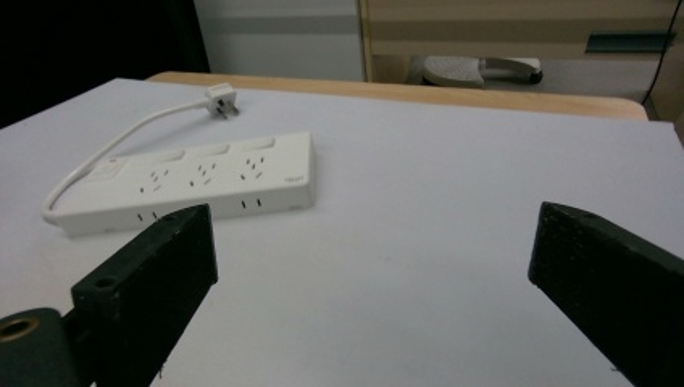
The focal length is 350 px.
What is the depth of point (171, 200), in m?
0.28
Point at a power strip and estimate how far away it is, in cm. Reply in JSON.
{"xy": [247, 176], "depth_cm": 29.0}
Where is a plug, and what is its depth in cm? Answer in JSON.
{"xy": [221, 94], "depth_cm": 43.2}
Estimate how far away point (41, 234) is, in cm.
30.3
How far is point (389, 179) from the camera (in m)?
0.30
